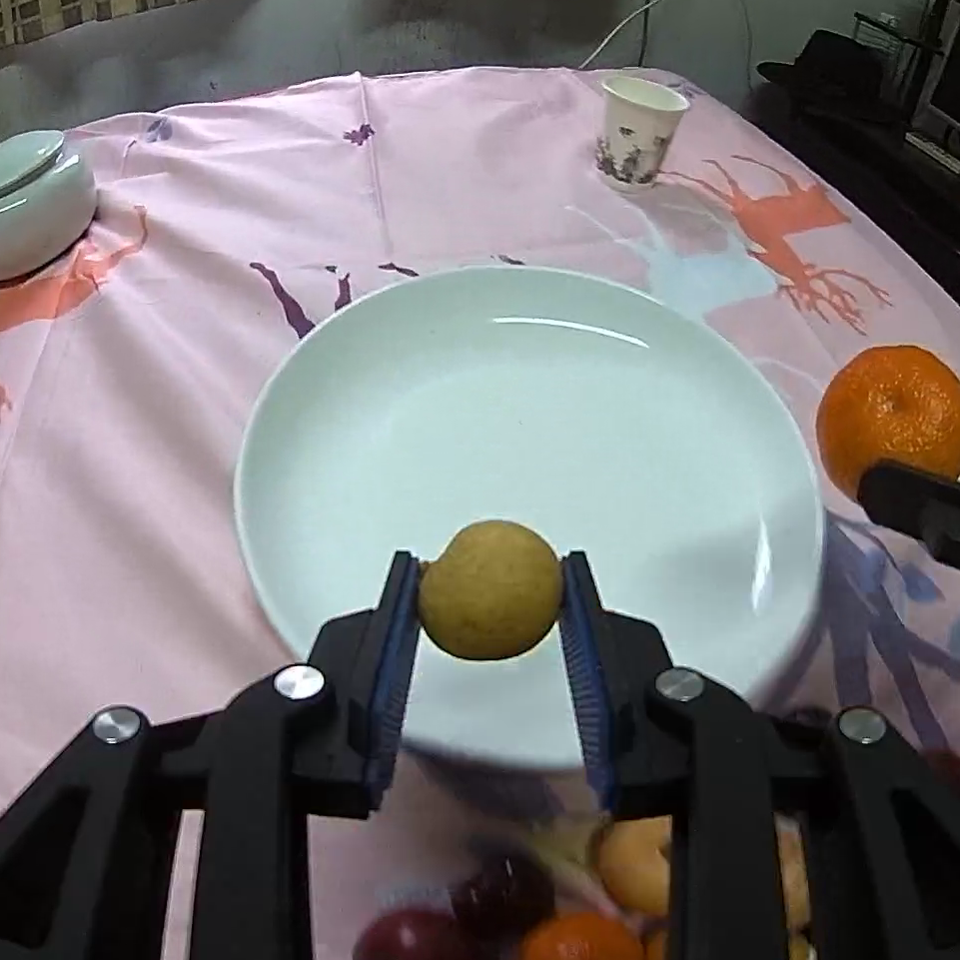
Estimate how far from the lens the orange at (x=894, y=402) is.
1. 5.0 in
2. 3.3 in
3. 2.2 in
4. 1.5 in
1

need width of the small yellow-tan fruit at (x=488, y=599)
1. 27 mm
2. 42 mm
1

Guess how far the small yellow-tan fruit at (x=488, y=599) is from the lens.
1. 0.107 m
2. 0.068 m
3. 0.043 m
1

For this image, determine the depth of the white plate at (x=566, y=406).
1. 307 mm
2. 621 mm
1

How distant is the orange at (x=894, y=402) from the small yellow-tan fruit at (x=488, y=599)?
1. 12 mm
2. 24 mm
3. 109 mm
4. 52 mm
3

